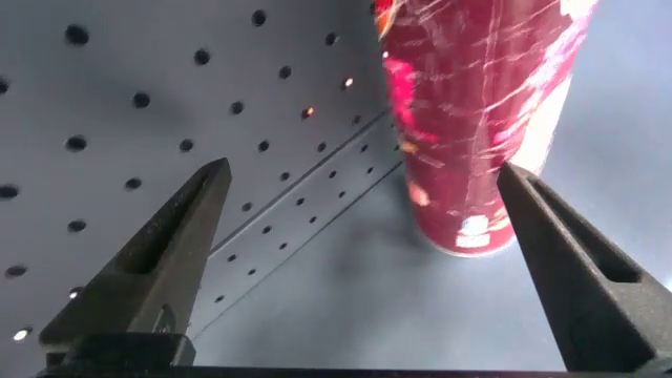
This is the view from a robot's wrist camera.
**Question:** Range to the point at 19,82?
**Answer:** 0.092 m.

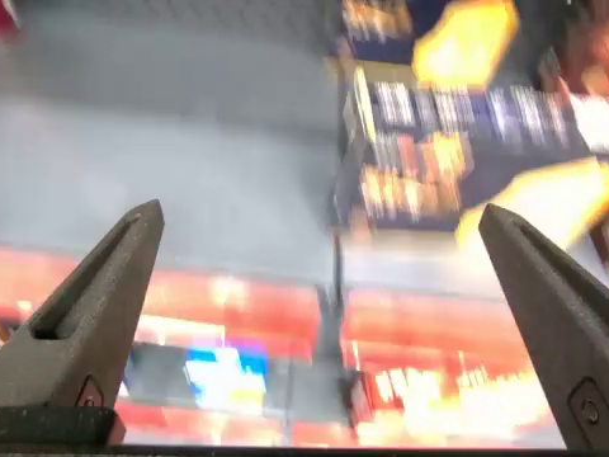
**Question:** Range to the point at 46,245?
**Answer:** 0.269 m.

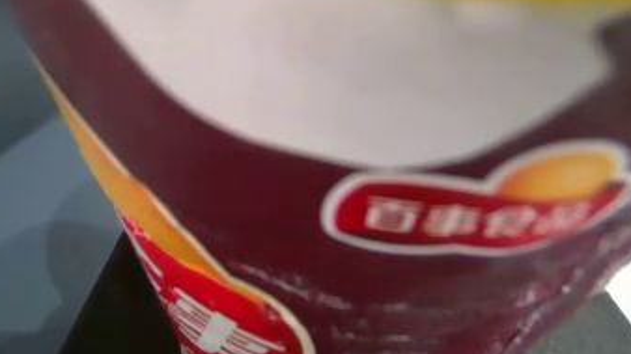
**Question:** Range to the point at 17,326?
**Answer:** 0.220 m.

